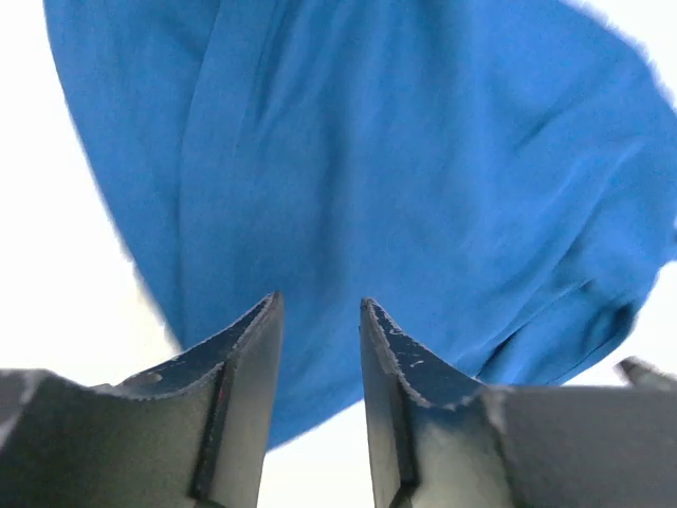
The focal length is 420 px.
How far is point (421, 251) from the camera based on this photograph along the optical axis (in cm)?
26.6

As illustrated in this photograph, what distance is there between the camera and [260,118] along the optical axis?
0.685ft

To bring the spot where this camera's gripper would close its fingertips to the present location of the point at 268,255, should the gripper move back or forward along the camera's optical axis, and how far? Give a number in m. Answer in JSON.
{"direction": "forward", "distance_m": 0.078}

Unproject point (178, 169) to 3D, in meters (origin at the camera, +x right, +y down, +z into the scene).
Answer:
(-0.075, -0.041, 0.195)

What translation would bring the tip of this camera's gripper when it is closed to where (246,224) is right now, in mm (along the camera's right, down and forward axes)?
(-41, -34, 68)

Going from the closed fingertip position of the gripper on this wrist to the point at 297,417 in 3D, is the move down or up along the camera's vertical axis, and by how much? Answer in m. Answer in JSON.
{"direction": "down", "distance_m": 0.082}

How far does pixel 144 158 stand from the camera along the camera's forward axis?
0.19 m

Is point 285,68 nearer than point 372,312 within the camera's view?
No

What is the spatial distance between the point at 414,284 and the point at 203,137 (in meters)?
0.15

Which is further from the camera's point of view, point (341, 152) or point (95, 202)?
point (341, 152)

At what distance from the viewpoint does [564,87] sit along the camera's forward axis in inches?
11.40

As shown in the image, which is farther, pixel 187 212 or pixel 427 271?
pixel 427 271

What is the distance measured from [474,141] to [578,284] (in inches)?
5.66

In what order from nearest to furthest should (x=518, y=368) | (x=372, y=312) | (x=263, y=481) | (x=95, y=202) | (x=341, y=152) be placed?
(x=372, y=312) → (x=95, y=202) → (x=341, y=152) → (x=263, y=481) → (x=518, y=368)

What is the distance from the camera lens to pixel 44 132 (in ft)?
0.55

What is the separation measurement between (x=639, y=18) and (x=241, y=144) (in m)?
0.36

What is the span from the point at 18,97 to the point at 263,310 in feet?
0.44

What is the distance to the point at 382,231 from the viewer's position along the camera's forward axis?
25.5 cm

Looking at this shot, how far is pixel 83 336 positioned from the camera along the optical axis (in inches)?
7.55

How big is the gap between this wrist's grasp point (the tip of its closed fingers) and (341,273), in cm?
10.1

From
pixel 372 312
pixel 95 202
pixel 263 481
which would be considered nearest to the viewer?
pixel 372 312

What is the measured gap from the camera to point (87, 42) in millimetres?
168

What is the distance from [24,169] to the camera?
167 millimetres

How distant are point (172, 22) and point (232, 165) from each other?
66 mm

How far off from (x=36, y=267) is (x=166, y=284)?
0.05m

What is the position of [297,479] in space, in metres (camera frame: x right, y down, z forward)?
(-0.026, 0.148, 0.274)

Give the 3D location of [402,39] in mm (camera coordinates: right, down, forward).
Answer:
(36, -120, 227)
